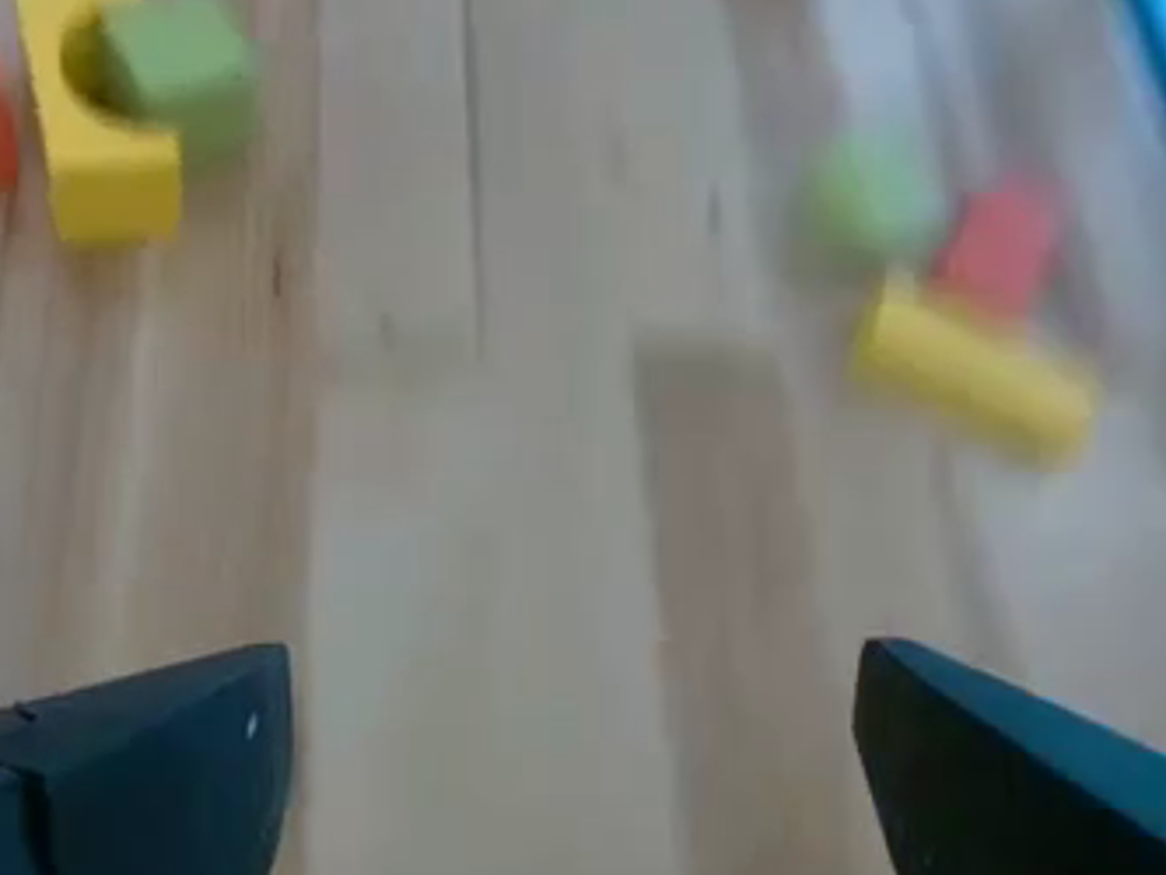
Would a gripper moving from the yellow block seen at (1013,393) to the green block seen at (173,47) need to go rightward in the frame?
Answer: no
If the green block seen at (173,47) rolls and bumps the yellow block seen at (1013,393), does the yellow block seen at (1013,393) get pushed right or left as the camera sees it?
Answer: right
